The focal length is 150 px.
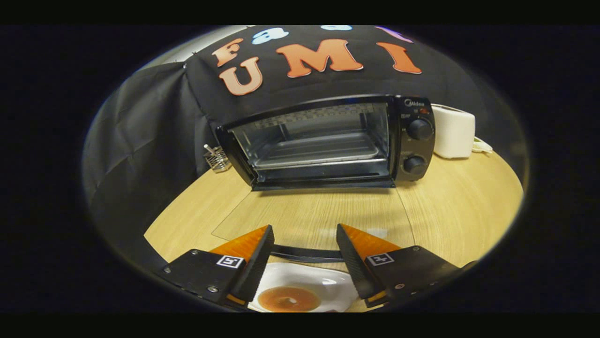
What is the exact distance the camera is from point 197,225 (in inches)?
12.30

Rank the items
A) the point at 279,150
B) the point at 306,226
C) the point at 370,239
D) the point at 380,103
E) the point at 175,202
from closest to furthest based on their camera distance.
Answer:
the point at 370,239
the point at 380,103
the point at 306,226
the point at 279,150
the point at 175,202

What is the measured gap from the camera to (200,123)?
2.809 feet

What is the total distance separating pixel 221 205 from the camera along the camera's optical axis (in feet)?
1.200

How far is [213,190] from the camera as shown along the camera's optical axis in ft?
1.538

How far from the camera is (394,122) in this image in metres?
0.168

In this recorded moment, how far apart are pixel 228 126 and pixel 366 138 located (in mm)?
282

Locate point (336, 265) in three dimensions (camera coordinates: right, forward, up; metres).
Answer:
(0.043, 0.164, -0.135)

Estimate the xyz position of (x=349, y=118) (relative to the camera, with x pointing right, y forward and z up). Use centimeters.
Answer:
(12.2, 37.0, 17.2)

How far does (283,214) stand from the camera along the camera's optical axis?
0.910ft

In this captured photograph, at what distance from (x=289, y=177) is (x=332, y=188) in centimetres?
9.2

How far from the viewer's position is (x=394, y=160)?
210 mm

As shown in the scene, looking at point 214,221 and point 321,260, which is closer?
point 321,260

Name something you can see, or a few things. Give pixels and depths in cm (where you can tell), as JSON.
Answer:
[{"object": "table", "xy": [459, 211]}, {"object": "white plate", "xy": [323, 281]}, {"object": "small rack", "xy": [217, 159], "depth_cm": 59.2}, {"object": "doughnut", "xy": [289, 299]}, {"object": "toaster oven", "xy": [323, 141], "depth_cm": 35.4}]

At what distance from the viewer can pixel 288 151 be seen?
0.338 m

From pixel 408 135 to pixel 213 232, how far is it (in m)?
0.413

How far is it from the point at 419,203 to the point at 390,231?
8.2cm

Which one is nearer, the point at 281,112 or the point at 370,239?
the point at 370,239
